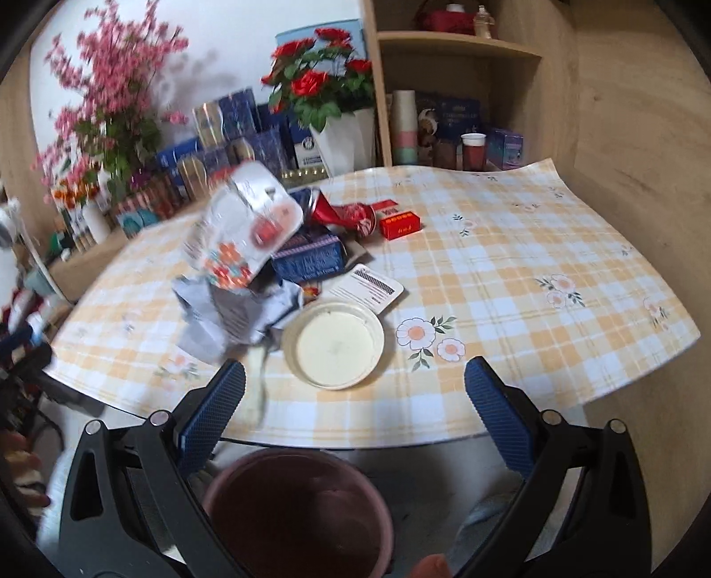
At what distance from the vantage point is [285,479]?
364mm

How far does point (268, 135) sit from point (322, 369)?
77.2 centimetres

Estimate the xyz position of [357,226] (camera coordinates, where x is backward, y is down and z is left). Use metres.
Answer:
(-0.346, -0.075, -0.002)

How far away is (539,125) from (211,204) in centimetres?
75.8

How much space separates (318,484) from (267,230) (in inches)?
18.39

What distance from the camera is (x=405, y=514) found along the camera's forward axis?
17.92 inches

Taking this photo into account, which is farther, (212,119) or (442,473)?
(212,119)

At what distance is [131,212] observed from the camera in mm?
660

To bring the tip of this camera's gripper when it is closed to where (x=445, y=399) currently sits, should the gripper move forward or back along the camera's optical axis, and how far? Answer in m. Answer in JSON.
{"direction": "forward", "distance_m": 0.074}

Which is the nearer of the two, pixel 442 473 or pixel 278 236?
pixel 278 236

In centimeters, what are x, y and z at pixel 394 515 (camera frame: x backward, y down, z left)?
(-45.7, 52.6, -8.7)

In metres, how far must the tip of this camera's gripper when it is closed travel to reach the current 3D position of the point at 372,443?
0.101

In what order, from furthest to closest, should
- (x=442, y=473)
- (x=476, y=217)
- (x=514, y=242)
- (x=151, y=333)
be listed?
1. (x=442, y=473)
2. (x=476, y=217)
3. (x=514, y=242)
4. (x=151, y=333)

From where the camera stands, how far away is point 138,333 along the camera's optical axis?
1.003 ft

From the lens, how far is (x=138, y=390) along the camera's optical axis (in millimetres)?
231

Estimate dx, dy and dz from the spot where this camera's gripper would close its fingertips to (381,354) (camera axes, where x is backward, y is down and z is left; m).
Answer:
(-0.117, 0.028, -0.023)

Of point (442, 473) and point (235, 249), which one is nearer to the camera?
point (235, 249)

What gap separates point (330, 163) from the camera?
2.089 feet

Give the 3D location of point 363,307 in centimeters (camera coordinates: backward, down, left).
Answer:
(-27.2, 2.3, -0.7)

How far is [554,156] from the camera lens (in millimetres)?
524

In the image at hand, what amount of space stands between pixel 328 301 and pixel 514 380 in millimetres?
196

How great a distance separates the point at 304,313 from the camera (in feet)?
0.874

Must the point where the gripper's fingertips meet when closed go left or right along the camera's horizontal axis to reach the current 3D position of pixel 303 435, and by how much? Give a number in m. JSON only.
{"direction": "left", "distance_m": 0.044}

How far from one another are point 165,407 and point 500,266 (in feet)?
1.402

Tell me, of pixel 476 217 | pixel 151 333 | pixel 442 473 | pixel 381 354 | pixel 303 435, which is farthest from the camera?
pixel 442 473

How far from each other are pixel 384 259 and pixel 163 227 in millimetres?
643

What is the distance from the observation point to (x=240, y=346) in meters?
0.273
